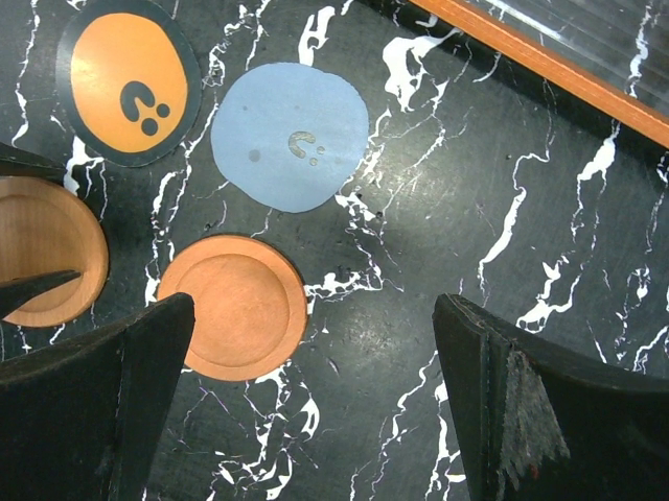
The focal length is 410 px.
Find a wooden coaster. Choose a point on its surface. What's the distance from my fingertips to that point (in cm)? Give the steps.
Where the fingertips would meet: pixel (312, 300), depth ≈ 14.9 cm
Wooden coaster: pixel (245, 287), depth ≈ 24.3 cm
Forward = object depth − fingertip depth = 24.3 − 14.9 = 9.4 cm
Right of the fingertips ≈ -4.5 cm
Down from the fingertips ≈ 0.3 cm
Distance = √(forward² + right² + down²) = √(9.4² + (-4.5)² + 0.3²) = 10.4 cm
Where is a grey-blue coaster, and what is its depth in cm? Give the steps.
Position in the image: (291, 122)
Edge pixels: (224, 100), (354, 168)
Span in the image = √((354 − 224)² + (168 − 100)²) = 147 px
Actual span ≈ 8.3 cm
Depth = focal length × actual span ÷ span in the image = 410 × 8.3 ÷ 147 = 23.1 cm
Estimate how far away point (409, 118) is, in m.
0.233
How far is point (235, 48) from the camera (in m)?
0.228
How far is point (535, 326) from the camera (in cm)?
25.1
